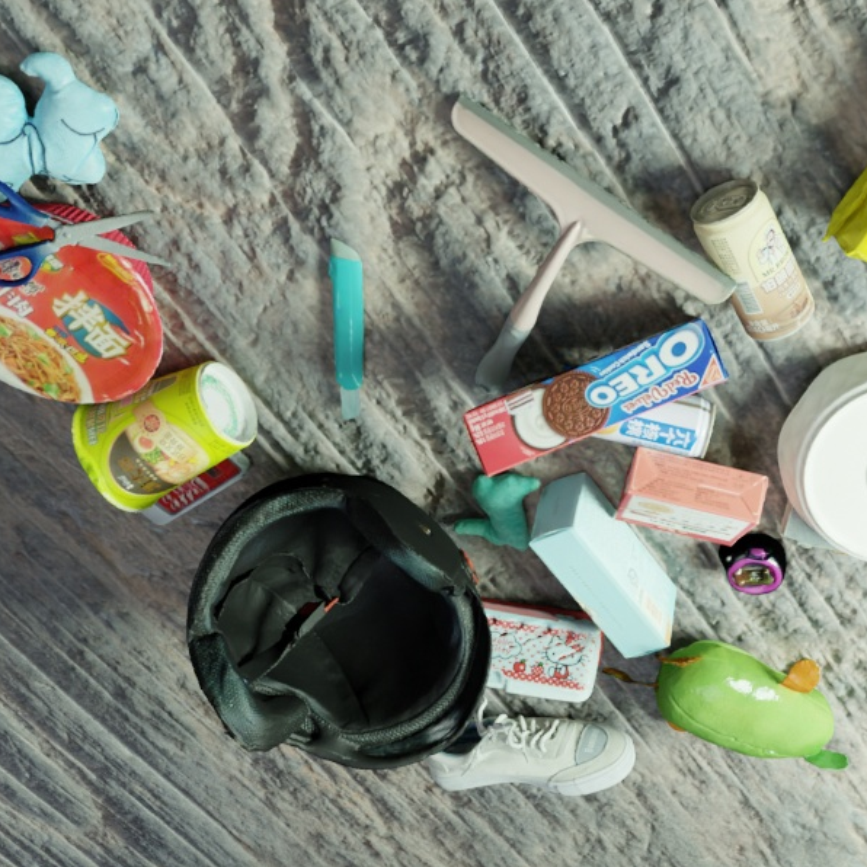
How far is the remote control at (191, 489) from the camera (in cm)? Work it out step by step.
Edge pixels: (149, 520), (248, 459)
Real span across the view ≈ 11.0 cm
Apparent span = √((248 − 149)² + (520 − 459)²) = 116 px
Focal length ≈ 1330 px
Depth = focal length × real span / apparent span = 1330 × 11.0 / 116 = 126.1 cm
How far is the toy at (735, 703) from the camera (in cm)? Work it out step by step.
Edge pixels: (646, 685), (833, 721)
Real span across the view ≈ 18.7 cm
Apparent span = √((833 − 646)² + (721 − 685)²) = 190 px
Depth = focal length × real span / apparent span = 1330 × 18.7 / 190 = 130.9 cm
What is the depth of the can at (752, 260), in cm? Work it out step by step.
Edge pixels: (717, 185), (791, 335)
Real span across the view ≈ 12.6 cm
Apparent span = √((791 − 717)² + (335 − 185)²) = 167 px
Depth = focal length × real span / apparent span = 1330 × 12.6 / 167 = 100.3 cm
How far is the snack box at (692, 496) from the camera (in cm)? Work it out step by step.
Edge pixels: (625, 482), (761, 515)
Real span across the view ≈ 12.1 cm
Apparent span = √((761 − 625)² + (515 − 482)²) = 140 px
Depth = focal length × real span / apparent span = 1330 × 12.1 / 140 = 115.0 cm
